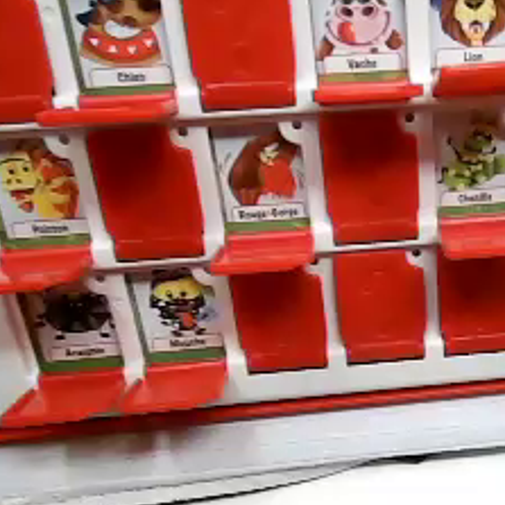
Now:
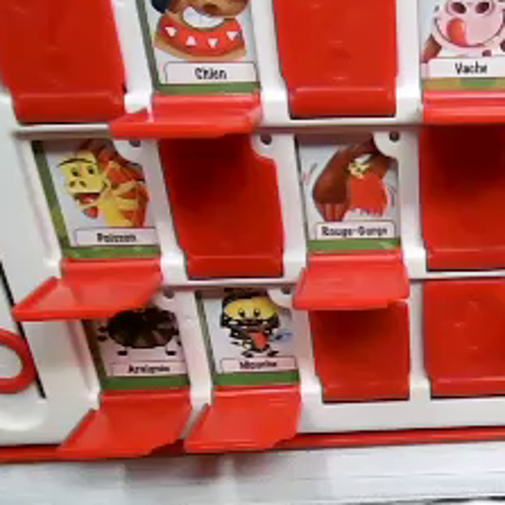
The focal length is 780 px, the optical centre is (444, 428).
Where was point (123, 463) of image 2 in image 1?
[64, 442]
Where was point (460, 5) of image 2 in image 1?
[348, 10]
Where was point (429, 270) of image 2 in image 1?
[336, 244]
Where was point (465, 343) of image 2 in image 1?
[375, 310]
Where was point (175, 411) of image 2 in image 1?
[109, 387]
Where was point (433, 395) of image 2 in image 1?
[350, 361]
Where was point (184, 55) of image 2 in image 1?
[107, 62]
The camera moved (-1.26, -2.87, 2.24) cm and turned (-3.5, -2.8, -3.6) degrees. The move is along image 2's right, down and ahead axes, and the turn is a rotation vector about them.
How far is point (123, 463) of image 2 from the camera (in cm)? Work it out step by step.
Same point in image 1: (64, 442)
Lens distortion: small
With the camera's turn undone = (64, 442) rotated by (3.5, 2.8, 3.6) degrees = (111, 372)
Parallax in y = 372 - 463 = -91 px
Pixels from centre = 372 - 428 = -56 px
Depth = (focal length * move down - pixels from centre * move ahead) / parallax = (780 * (-2.87) - (-56) * 2.24) / (-91) = (-2238.6 - (-125.44)) / (-91) = -2113.16 / (-91) = 23.2 cm
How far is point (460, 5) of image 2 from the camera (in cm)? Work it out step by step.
Same point in image 1: (348, 10)
Lens distortion: small
With the camera's turn undone = (348, 10) rotated by (3.5, 2.8, 3.6) degrees = (412, -56)
Parallax in y = -56 - 5 = -61 px
Pixels from centre = -56 - 428 = -484 px
Depth = (focal length * move down - pixels from centre * move ahead) / parallax = (780 * (-2.87) - (-484) * 2.24) / (-61) = (-2238.6 - (-1084.16)) / (-61) = -1154.44 / (-61) = 18.9 cm
